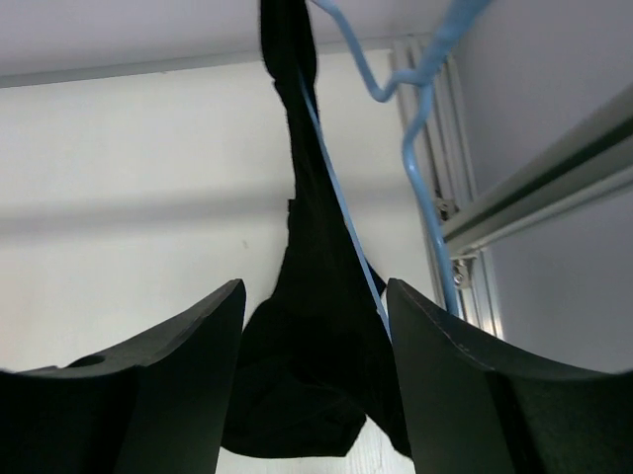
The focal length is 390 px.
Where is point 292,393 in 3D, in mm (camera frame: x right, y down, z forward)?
(-31, 185, 470)

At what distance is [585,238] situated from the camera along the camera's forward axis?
0.34m

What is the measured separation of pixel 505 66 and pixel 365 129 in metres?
0.20

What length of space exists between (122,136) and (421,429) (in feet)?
2.02

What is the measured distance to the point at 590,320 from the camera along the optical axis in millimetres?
345

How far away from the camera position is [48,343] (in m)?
0.52

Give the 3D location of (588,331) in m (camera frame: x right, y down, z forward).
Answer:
(0.249, 0.082, 0.350)

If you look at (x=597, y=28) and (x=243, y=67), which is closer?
(x=597, y=28)

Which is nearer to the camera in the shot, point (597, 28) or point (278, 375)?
point (597, 28)

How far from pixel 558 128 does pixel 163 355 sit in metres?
0.43

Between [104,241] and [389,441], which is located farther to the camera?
[104,241]

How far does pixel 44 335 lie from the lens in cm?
52.5

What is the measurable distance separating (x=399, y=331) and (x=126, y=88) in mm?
631

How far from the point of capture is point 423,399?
0.10 meters

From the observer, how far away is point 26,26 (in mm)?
521

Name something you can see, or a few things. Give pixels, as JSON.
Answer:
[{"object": "blue hanger", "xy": [409, 152]}]

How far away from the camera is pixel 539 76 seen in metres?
0.41

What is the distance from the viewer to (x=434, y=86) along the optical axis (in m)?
0.58
